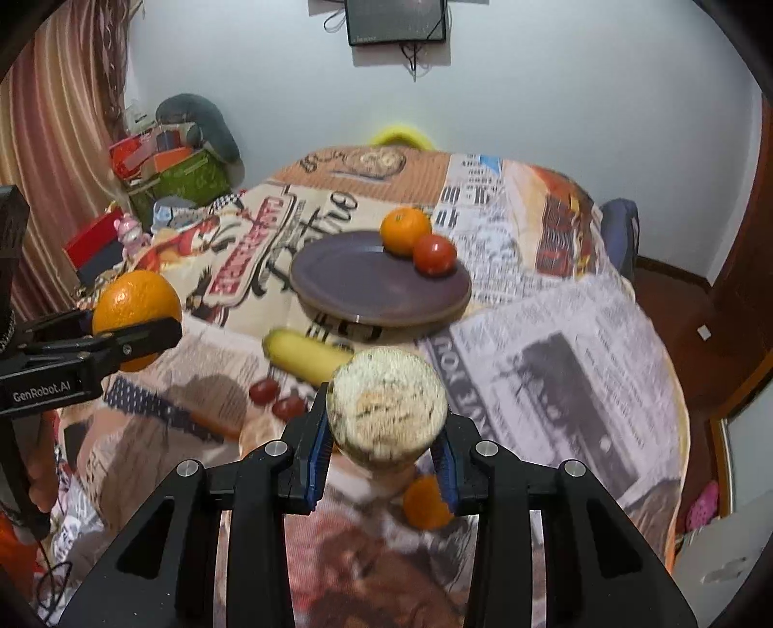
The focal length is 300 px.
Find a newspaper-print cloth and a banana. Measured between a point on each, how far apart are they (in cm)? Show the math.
Newspaper-print cloth: at (556, 365), depth ≈ 23.8 cm
Banana: at (312, 361), depth ≈ 23.0 cm
Gap across the image ≈ 21.6 cm
Depth gap = 23.8 − 23.0 = 0.8 cm
Distance = √(gap across the image² + depth gap²) = √(21.6² + 0.8²) = 21.6 cm
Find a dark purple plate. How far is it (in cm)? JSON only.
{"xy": [344, 276], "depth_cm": 32.8}
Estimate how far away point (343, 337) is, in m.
0.27
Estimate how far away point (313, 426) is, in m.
0.09
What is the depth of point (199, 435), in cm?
20.4
